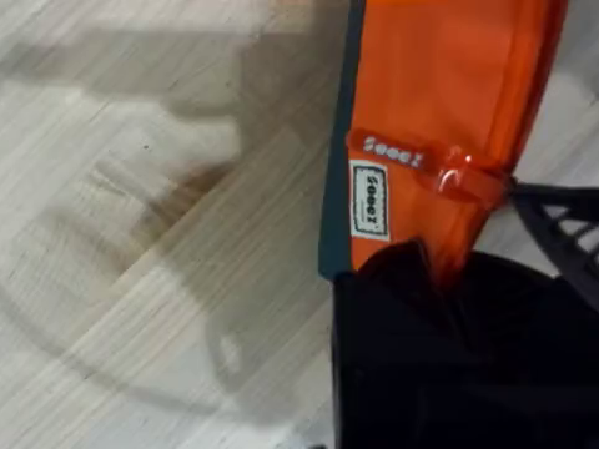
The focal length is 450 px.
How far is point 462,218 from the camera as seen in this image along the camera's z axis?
0.172m

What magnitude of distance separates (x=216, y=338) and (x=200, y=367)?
18 millimetres

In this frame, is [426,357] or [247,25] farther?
[247,25]

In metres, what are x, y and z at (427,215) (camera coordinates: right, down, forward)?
(0.052, -0.004, 0.183)

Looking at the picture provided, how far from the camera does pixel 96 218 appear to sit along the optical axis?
0.227 m

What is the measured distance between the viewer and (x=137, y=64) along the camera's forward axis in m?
0.222

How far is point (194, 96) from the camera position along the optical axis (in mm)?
229

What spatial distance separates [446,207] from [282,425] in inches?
6.54

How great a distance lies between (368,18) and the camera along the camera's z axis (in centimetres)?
19.7

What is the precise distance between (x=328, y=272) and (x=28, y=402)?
163 millimetres

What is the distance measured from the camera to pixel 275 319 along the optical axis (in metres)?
0.254

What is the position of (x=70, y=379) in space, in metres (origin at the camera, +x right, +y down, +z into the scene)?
(-0.115, 0.078, 0.235)

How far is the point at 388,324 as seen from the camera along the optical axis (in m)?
0.141

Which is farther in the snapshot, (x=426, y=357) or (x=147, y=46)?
(x=147, y=46)

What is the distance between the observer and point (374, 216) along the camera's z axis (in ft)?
0.658

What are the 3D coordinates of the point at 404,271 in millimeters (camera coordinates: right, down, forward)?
(40, 18, 171)

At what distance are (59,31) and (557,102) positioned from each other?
27.5cm

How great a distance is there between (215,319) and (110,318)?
0.052 meters

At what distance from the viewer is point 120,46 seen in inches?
8.62

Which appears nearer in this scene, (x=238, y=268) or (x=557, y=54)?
(x=238, y=268)

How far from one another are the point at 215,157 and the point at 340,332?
12.8 cm

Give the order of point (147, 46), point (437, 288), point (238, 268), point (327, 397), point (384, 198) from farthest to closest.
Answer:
point (327, 397) > point (238, 268) > point (147, 46) > point (384, 198) > point (437, 288)

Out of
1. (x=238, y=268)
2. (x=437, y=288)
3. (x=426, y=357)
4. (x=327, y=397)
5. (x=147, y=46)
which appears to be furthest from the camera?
(x=327, y=397)
